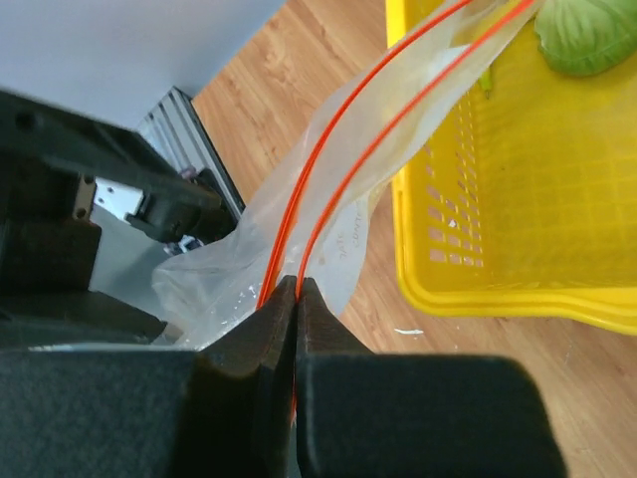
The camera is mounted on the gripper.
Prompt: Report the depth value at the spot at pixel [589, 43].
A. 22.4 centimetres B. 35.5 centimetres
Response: B.

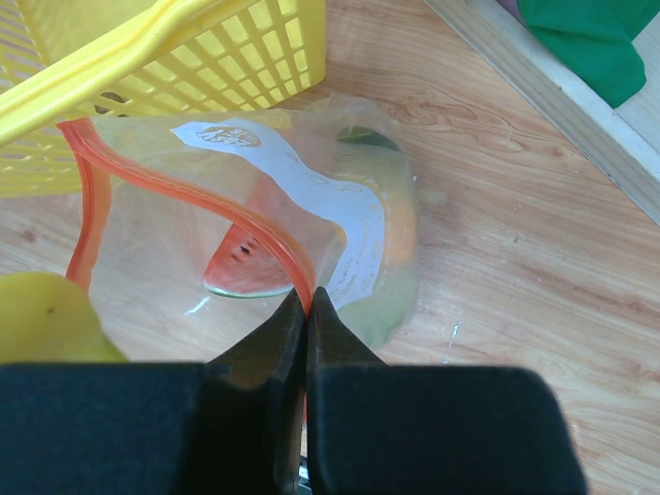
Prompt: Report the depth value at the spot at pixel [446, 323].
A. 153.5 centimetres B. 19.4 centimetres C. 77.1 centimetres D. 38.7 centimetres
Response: D.

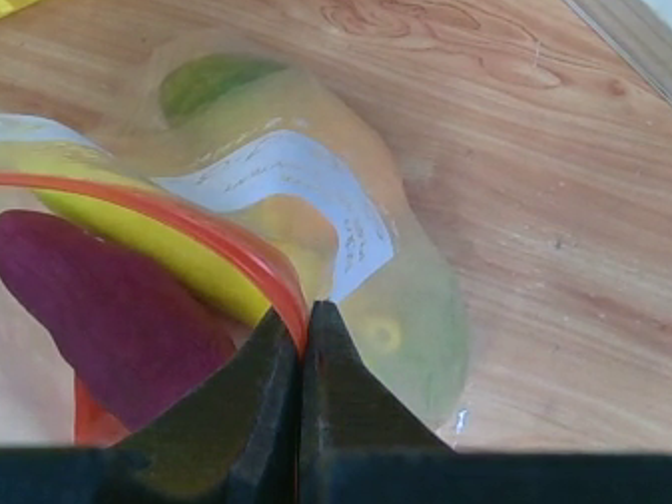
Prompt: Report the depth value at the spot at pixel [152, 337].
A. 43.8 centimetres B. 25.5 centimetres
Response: B.

